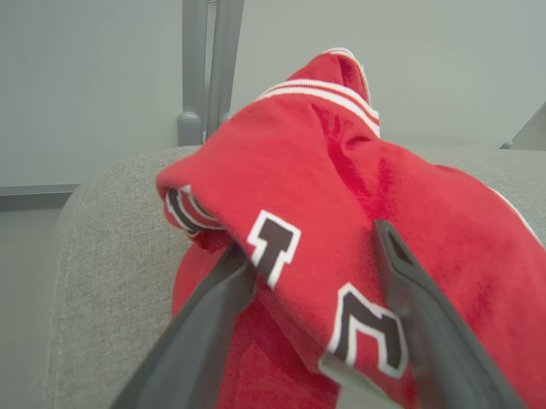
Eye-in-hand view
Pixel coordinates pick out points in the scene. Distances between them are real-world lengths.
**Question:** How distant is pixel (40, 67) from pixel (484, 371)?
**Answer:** About 0.54 meters

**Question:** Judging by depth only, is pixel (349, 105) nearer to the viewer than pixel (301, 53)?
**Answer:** Yes

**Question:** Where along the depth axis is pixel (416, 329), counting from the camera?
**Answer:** About 0.07 meters

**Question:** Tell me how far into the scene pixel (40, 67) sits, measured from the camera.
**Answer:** About 0.39 meters

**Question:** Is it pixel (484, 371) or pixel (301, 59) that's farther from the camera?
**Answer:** Pixel (301, 59)

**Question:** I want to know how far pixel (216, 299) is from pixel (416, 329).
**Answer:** About 0.05 meters

